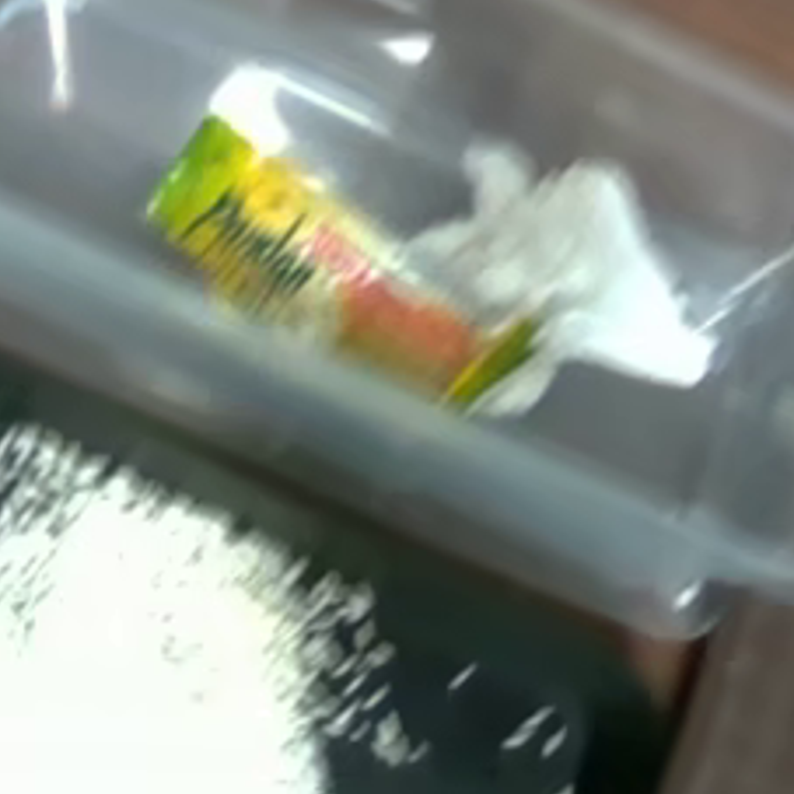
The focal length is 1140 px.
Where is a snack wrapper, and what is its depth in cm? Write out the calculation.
Position in the image: (306, 267)
Endpoints: (168, 173), (492, 386)
Size in pixels = sqrt((492 - 168)**2 + (386 - 173)**2) = 388 px
Actual size ~ 12.9 cm
Distance = focal length * actual size / size in pixels = 1140 * 12.9 / 388 = 37.9 cm
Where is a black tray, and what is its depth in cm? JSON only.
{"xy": [459, 620], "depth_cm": 36.4}
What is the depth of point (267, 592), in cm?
35.5
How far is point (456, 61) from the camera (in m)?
0.363
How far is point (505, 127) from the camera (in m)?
0.383
